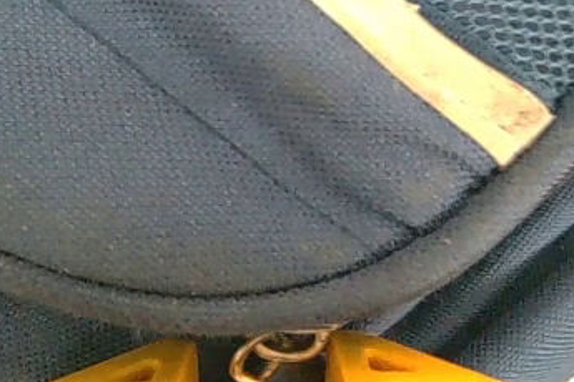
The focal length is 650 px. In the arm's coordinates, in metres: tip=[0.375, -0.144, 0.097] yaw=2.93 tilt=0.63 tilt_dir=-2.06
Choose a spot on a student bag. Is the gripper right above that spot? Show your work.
Student bag: pixel (60, 65)
Spot straight below the gripper: (256, 363)
Gap right in the picture: about -0.027 m
Gap up in the picture: about 0.036 m
Picture right, in the arm's axes = (cos(yaw), sin(yaw)) = (cos(2.93), sin(2.93)) = (-0.978, 0.210)
Picture up, in the arm's axes = (-sin(yaw), cos(yaw)) = (-0.210, -0.978)
Move = gap right * picture right + gap up * picture up = -0.027 * (-0.978, 0.210) + 0.036 * (-0.210, -0.978) = (0.019, -0.041) m
Target = tip + move = (0.375, -0.144) + (0.019, -0.041) = (0.394, -0.185) m
Length of the move = sqrt(0.019^2 + (-0.041)^2) = 0.045 m
Lined up (within 0.02 m)? 0.045 >= 0.02, so no
